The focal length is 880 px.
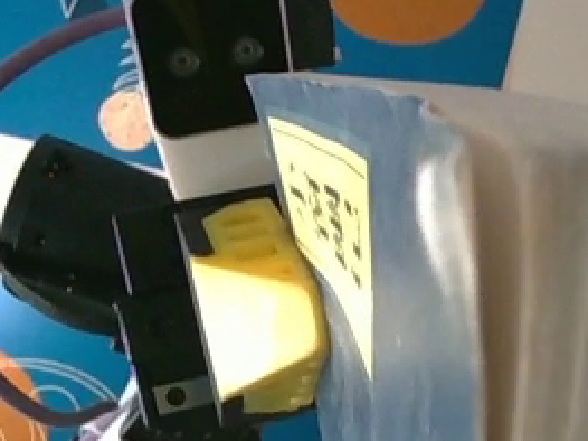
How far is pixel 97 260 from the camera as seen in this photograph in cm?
32.4

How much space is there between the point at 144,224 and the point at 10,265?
3.60 inches

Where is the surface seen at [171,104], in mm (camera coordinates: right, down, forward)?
(-34, -32, 255)

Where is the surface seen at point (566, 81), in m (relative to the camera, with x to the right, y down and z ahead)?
(0.230, -0.116, 0.744)

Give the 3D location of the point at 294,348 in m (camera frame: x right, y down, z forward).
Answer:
(0.000, 0.027, 0.187)

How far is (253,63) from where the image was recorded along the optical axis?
256mm

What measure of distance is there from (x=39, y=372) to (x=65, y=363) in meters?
0.03

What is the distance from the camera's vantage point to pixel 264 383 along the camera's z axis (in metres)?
0.20

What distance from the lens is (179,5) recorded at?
9.71 inches

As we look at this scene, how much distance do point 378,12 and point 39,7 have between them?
28.2 cm

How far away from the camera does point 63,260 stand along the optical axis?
1.062 ft

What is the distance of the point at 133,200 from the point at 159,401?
90 millimetres

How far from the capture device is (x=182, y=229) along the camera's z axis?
0.758 feet

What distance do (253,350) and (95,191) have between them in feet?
0.50

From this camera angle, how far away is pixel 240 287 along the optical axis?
19.7cm

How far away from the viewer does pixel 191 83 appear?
254 millimetres

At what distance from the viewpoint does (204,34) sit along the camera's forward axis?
250 millimetres
